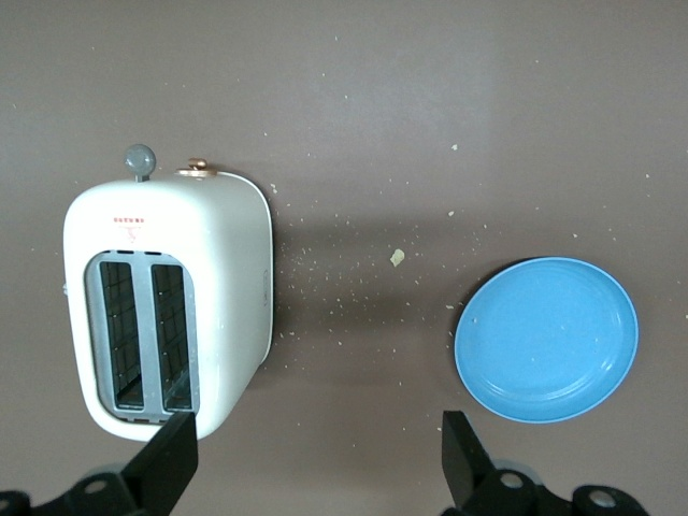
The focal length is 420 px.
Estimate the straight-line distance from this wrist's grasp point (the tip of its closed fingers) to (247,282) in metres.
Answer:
0.217

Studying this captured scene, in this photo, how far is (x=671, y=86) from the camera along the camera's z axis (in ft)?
1.347

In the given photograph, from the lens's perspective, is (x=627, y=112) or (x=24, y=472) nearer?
(x=627, y=112)

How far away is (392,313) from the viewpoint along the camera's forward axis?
1.584ft

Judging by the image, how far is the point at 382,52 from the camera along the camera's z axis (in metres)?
0.419

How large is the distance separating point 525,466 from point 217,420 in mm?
394

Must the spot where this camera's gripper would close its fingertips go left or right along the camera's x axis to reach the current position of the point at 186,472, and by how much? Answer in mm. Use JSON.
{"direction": "left", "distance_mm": 44}

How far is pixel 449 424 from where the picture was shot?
14.0 centimetres

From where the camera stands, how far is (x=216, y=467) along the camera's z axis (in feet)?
1.793

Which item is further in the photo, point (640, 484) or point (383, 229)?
point (640, 484)

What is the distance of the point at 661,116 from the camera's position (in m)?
0.418

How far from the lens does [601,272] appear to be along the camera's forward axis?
433 mm

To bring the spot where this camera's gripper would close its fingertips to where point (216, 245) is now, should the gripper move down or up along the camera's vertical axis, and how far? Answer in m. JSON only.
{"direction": "up", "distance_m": 0.075}

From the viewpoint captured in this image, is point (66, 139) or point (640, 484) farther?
point (640, 484)

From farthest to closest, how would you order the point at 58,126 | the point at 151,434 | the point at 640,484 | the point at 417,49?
the point at 640,484 > the point at 58,126 > the point at 417,49 > the point at 151,434

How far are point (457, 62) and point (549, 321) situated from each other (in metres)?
0.298

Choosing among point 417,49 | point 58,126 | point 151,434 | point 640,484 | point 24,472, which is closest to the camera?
point 151,434

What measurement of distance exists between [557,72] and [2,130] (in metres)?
0.595

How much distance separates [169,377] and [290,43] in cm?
34.2

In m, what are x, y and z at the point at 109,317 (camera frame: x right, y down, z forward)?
(-0.194, 0.045, 0.336)

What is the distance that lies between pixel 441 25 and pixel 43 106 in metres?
0.431

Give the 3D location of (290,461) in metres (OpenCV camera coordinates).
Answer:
(-0.074, 0.259, 0.539)

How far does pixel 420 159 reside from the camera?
1.447 ft

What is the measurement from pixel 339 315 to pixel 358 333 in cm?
3.2

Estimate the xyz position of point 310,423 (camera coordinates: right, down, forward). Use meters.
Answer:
(-0.047, 0.202, 0.523)

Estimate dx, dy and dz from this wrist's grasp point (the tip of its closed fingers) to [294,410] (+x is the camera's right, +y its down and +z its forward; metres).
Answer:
(-0.057, 0.122, 0.356)

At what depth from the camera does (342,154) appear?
0.444 meters
